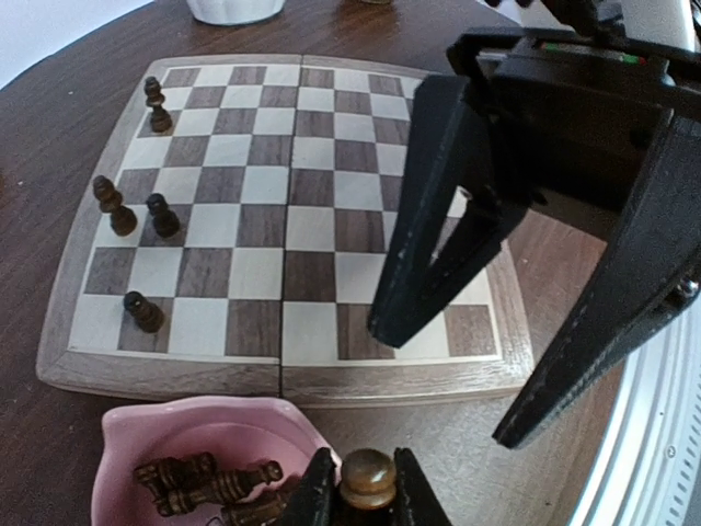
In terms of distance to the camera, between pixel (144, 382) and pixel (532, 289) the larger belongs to pixel (532, 289).
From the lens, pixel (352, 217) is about 0.218 m away.
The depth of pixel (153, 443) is 0.149 m.
